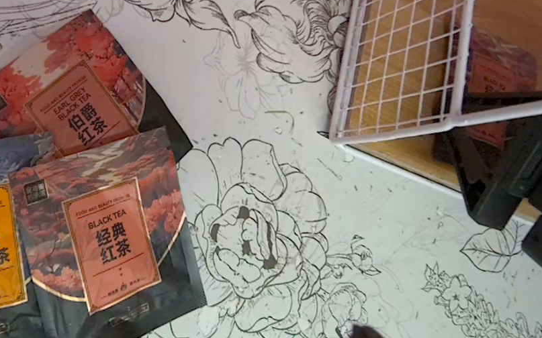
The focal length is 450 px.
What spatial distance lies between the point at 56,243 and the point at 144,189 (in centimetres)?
4.7

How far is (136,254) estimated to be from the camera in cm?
21.5

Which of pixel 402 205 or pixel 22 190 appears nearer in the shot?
pixel 22 190

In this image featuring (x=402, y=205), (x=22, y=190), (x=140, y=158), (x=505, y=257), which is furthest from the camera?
(x=505, y=257)

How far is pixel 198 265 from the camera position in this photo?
23.4 cm

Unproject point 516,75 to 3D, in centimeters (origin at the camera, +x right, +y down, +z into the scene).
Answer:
(15.7, -6.2, 34.0)

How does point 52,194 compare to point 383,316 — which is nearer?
point 52,194

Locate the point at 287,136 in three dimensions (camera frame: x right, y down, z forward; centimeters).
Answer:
(0.7, -1.9, 27.1)

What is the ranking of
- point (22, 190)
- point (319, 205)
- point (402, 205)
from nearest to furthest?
point (22, 190) → point (319, 205) → point (402, 205)

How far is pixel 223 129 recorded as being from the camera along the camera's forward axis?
0.251 m

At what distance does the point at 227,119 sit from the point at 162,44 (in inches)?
2.10

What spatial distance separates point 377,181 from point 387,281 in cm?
5.4

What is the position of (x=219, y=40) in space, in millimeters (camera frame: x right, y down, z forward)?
(-31, -69, 252)

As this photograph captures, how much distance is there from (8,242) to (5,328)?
0.036 meters

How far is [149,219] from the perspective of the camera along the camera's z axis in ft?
0.712

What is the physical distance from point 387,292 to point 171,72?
17.5cm

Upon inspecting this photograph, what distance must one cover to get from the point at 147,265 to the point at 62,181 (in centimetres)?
5.6

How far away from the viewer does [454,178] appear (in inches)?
12.25

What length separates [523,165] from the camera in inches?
8.52

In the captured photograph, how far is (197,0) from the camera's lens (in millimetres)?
247

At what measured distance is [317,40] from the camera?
11.15 inches

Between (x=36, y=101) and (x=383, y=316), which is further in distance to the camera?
(x=383, y=316)

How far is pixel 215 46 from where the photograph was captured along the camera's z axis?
251 millimetres
